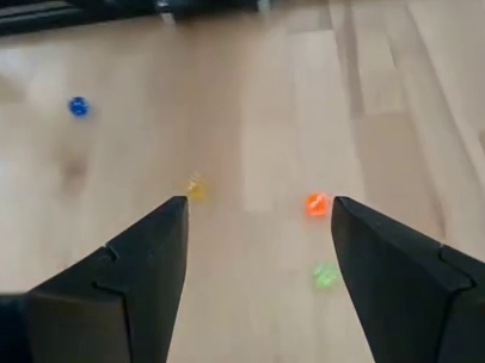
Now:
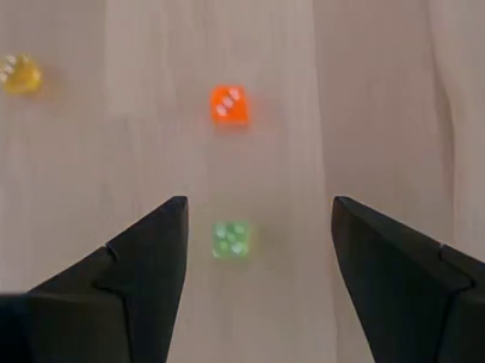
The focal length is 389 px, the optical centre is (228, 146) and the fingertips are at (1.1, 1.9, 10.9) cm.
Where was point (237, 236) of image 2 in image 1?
[326, 275]
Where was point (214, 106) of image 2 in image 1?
[308, 204]
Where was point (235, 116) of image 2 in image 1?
[321, 209]
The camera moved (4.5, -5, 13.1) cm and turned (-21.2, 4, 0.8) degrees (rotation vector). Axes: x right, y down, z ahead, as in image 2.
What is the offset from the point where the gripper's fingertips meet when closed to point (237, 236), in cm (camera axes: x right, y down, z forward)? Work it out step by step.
In image 1: (326, 275)
Lens distortion: small
Without the rotation = (326, 275) rotated by (21.2, -4, -0.8) degrees = (294, 125)
Parallax in y = 125 - 236 = -111 px
Pixels from centre = 125 - 146 = -21 px
Depth = (focal length · move down - pixels from centre · move ahead) / parallax = (389 · (-5) - (-21) · 13.1) / (-111) = (-1945 - (-275.1)) / (-111) = -1669.9 / (-111) = 15.0 cm
Right of the camera = (x - centre x) · depth / focal length = (237 - 228) · 15.0 / 389 = 0.3 cm
Down from the camera = (y - centre y) · depth / focal length = (236 - 146) · 15.0 / 389 = 3.5 cm
Offset = (right, down, depth) - fingertips = (0.3, 3.5, 15.0) - (1.1, 1.9, 10.9) = (-0.8, 1.6, 4.1) cm
Between the fingers? no
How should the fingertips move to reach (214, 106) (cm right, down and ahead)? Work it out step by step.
In image 1: (308, 204)
Lens distortion: small
Without the rotation = (308, 204) rotated by (21.2, -4, -0.8) degrees = (280, 57)
Parallax in x = 280 - 214 = 66 px
Pixels from centre = 280 - 228 = 52 px
Depth = (focal length · move right - pixels from centre · move ahead) / parallax = (389 · 4.5 - 52 · 13.1) / 66 = (1750.5 - 681.2) / 66 = 1069.3 / 66 = 16.2 cm
Right of the camera = (x - centre x) · depth / focal length = (214 - 228) · 16.2 / 389 = -0.6 cm
Down from the camera = (y - centre y) · depth / focal length = (106 - 146) · 16.2 / 389 = -1.7 cm
Offset = (right, down, depth) - fingertips = (-0.6, -1.7, 16.2) - (1.1, 1.9, 10.9) = (-1.7, -3.6, 5.3) cm
Between the fingers? no
